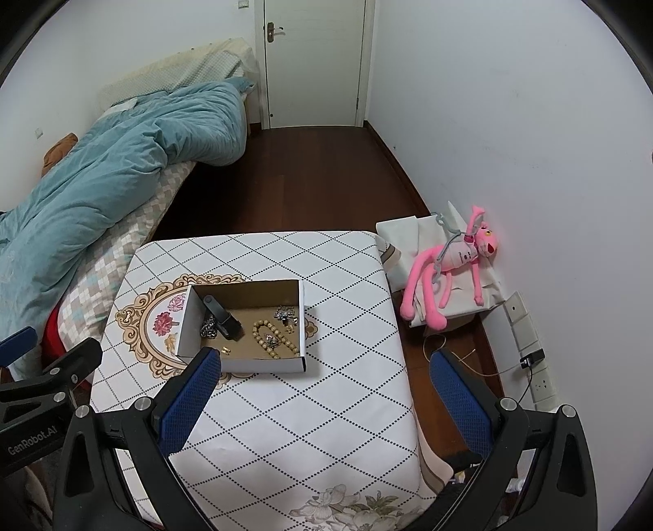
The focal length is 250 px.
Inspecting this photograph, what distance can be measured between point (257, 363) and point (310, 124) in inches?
90.71

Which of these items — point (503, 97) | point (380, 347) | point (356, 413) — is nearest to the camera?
point (356, 413)

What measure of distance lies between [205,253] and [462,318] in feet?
2.655

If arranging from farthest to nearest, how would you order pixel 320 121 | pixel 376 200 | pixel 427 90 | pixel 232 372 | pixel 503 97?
pixel 320 121 → pixel 376 200 → pixel 427 90 → pixel 503 97 → pixel 232 372

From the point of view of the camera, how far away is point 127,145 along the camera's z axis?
1.591 ft

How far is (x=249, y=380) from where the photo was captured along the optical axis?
1.141ft

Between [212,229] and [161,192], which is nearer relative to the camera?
[161,192]

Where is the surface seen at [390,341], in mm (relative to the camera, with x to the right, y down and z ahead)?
(107, 104, 391)

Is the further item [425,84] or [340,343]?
[425,84]

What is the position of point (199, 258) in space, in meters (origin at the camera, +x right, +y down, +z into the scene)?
(-0.264, -0.040, 0.485)

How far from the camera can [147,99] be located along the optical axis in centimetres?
129.6

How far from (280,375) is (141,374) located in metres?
0.256

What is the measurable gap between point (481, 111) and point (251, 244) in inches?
34.58

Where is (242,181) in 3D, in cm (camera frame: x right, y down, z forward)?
(-52.0, -61.2, 145.8)

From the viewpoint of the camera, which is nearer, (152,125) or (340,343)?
(340,343)

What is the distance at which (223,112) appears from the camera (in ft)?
3.432

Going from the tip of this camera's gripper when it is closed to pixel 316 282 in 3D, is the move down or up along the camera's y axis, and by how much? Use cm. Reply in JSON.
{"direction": "up", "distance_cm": 2.7}

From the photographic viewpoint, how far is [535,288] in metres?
0.537

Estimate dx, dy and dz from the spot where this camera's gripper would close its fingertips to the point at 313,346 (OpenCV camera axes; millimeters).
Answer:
(-19, 71, 257)

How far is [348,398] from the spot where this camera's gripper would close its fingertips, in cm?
25.2

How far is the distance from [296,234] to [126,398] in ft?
1.563

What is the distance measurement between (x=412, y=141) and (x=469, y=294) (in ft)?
3.183

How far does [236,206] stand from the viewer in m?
1.300

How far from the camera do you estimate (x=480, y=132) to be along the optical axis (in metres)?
0.657

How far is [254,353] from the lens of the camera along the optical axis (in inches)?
14.66

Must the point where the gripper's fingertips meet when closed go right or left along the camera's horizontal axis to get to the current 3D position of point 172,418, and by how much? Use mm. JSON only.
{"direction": "left", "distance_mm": 51}

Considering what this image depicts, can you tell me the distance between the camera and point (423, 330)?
0.883 meters
